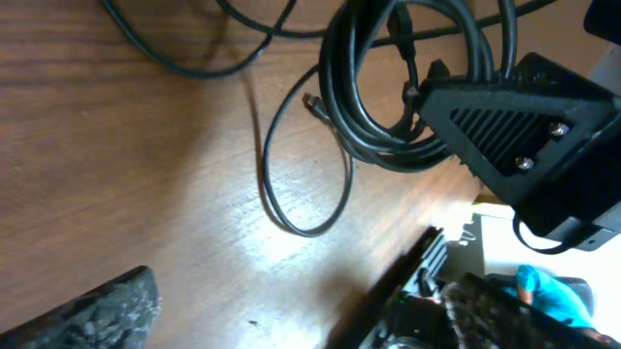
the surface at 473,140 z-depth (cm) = 16
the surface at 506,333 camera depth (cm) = 7
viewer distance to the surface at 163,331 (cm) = 22
